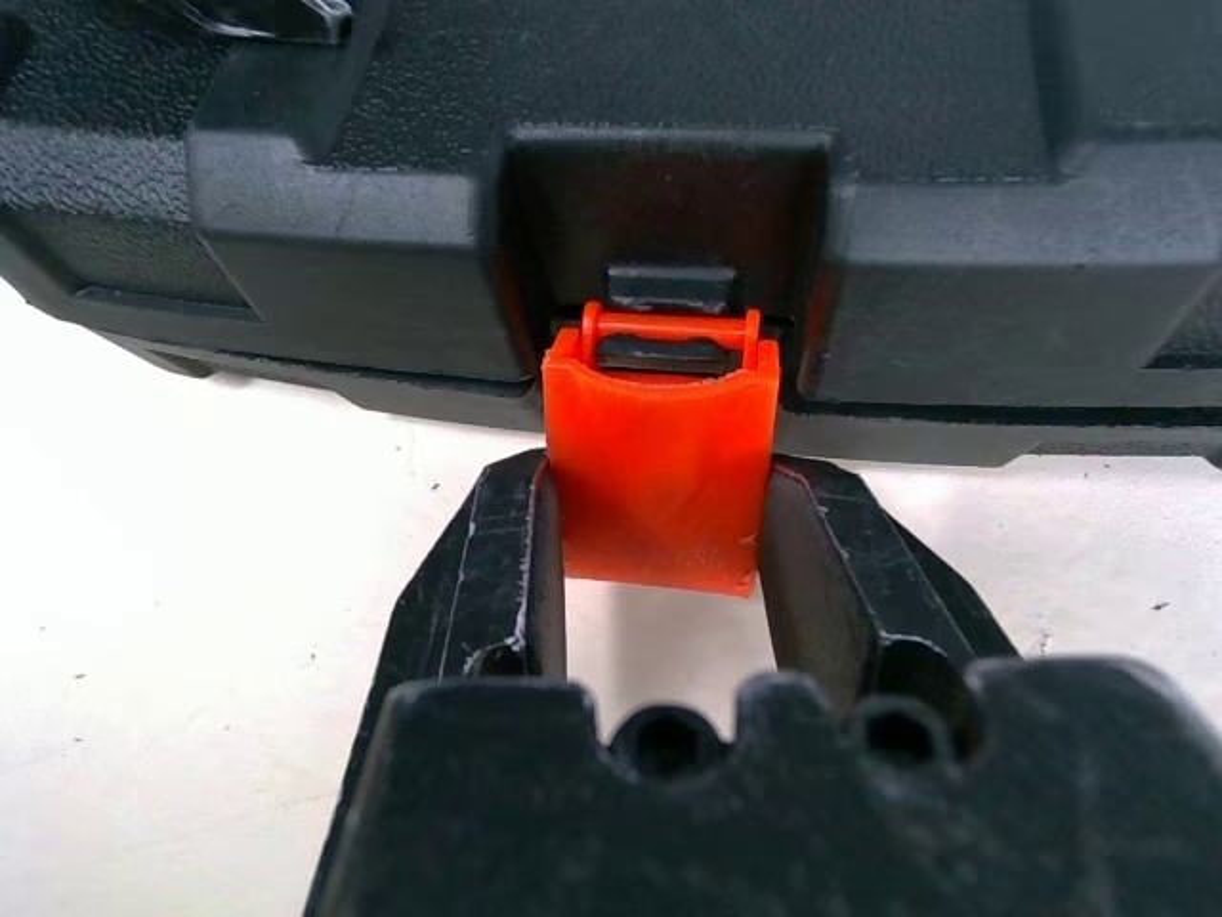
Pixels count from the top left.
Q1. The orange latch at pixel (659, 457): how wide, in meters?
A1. 0.028

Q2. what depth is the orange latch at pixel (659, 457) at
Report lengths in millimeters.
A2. 96

